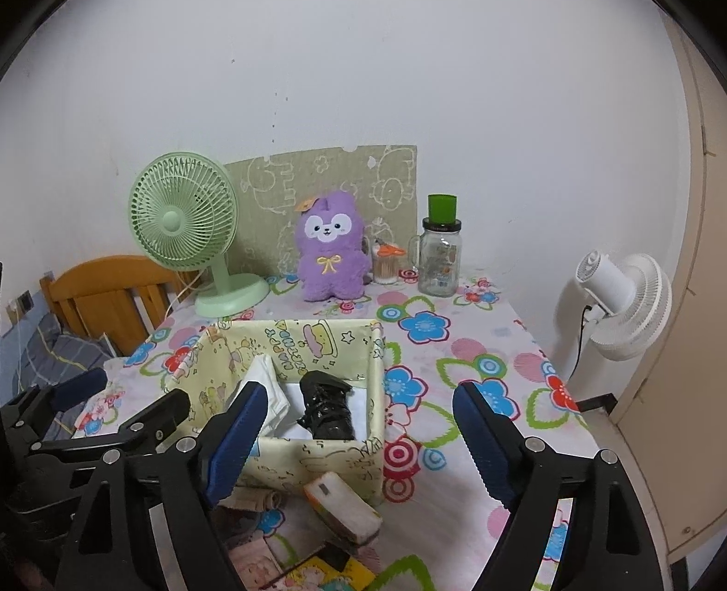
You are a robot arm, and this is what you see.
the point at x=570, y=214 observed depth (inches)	22.9
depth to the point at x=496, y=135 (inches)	20.3
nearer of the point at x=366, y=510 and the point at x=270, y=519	point at x=366, y=510
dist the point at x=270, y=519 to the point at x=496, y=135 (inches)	29.6
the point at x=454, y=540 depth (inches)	6.4
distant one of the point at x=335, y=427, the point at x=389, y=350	point at x=389, y=350
